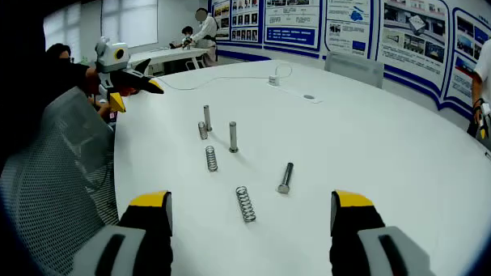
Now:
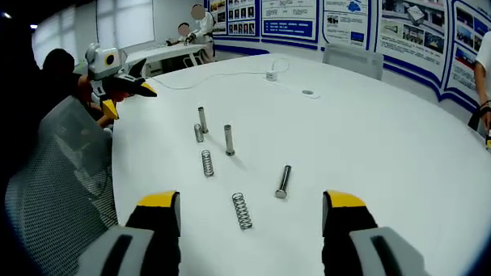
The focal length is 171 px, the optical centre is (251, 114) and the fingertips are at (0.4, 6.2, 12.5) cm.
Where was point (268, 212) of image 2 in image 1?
[271, 207]
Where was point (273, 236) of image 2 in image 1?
[275, 231]
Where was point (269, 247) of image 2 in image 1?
[272, 241]
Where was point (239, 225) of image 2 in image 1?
[242, 218]
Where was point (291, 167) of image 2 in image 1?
[293, 164]
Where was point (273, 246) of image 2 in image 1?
[276, 240]
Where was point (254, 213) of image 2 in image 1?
[257, 207]
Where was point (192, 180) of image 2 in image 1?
[194, 175]
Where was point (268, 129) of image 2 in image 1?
[270, 129]
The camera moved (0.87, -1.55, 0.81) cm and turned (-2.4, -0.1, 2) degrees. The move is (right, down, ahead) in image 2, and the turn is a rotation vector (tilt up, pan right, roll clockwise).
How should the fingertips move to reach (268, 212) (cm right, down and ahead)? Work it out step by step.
Same point in image 1: (271, 207)
Lens distortion: too large to triangulate
Estimated depth ≈ 19.6 cm
Right of the camera ≈ 2.2 cm
Down from the camera ≈ 12.8 cm
From the fingertips = (right, down, depth) − fingertips = (2.2, 12.8, 19.6) − (0.4, 6.2, 12.5) = (1.8, 6.6, 7.1) cm
Would the fingertips close on that exact spot? no
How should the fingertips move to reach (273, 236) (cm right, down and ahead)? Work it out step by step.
Same point in image 1: (275, 231)
Lens distortion: too large to triangulate
Estimated depth ≈ 16.4 cm
Right of the camera ≈ 2.5 cm
Down from the camera ≈ 14.5 cm
From the fingertips = (right, down, depth) − fingertips = (2.5, 14.5, 16.4) − (0.4, 6.2, 12.5) = (2.1, 8.3, 3.9) cm
Would the fingertips close on that exact spot? no
